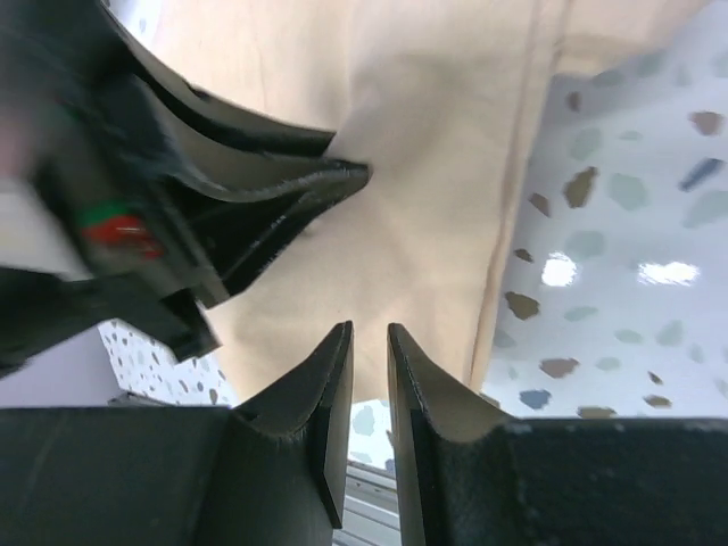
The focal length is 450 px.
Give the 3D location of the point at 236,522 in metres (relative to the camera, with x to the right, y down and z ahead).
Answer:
(-0.011, 0.020, 0.037)

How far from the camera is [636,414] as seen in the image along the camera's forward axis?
8.83 inches

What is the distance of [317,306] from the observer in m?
0.244

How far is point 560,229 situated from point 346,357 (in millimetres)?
150

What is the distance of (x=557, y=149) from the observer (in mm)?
210

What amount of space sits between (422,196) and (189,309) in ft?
0.370

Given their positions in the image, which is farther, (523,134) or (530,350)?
(530,350)

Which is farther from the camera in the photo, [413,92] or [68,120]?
[413,92]

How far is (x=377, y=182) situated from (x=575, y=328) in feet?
0.414

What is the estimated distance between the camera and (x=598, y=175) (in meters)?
0.203

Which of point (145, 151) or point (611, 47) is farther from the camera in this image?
point (611, 47)

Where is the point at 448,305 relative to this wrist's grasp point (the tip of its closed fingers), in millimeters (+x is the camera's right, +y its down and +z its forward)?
(39, -5, 76)

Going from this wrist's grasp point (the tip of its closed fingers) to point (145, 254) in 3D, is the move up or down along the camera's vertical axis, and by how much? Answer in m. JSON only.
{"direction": "up", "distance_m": 0.024}

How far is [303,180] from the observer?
156 mm

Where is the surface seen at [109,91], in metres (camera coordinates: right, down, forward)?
(-0.055, -0.039, 0.093)

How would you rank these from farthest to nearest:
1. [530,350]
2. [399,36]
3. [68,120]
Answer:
1. [530,350]
2. [399,36]
3. [68,120]

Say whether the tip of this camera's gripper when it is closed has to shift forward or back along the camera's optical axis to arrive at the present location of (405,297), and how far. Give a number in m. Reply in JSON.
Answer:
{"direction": "forward", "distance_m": 0.081}

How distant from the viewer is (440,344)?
0.759ft

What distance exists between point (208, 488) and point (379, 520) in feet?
1.307

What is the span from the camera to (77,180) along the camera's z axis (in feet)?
0.288

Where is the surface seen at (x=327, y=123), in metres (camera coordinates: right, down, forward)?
(-0.023, -0.077, 0.220)

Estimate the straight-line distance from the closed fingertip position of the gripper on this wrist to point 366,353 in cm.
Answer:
10.2

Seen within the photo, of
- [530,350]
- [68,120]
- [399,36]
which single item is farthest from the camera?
[530,350]

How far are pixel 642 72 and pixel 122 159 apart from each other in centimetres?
19.5

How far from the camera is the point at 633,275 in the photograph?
0.676 ft

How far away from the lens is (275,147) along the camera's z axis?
15.4cm

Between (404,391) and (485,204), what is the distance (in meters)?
0.136
